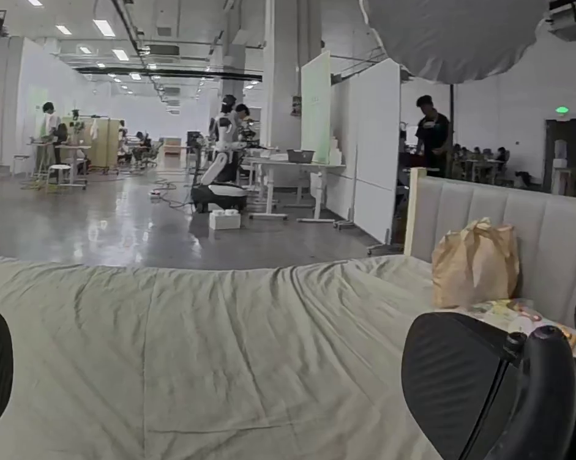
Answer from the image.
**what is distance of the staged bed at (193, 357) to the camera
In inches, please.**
28.8 inches

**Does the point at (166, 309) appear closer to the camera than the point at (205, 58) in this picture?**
yes

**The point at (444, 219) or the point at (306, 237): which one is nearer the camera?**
the point at (444, 219)

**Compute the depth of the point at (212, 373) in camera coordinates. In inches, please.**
27.1 inches

